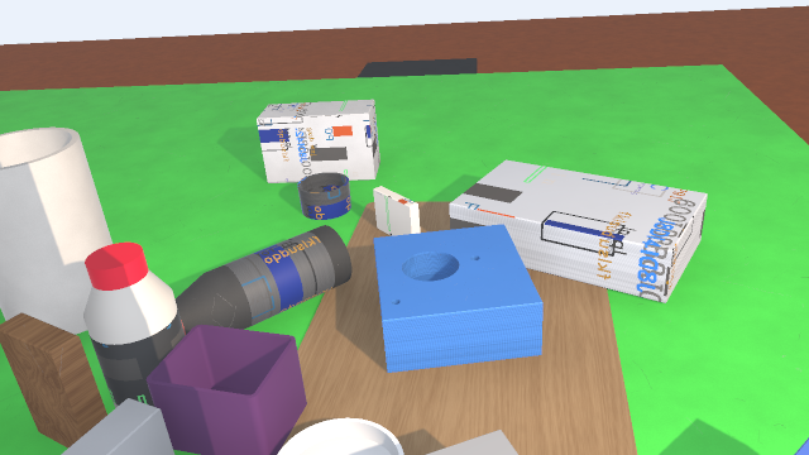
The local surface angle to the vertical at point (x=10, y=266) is 0°.
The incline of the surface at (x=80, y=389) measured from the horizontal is 90°.
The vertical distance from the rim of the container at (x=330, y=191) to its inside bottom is 0.02 m.
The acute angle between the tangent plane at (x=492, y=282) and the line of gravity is 90°.
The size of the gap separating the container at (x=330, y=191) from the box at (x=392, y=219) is 0.05 m.
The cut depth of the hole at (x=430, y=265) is 0.02 m.
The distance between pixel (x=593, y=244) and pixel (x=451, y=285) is 0.11 m.
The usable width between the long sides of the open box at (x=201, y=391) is 0.05 m.
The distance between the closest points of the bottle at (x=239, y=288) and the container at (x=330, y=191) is 0.09 m.
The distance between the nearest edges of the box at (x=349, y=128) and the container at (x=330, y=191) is 0.04 m.
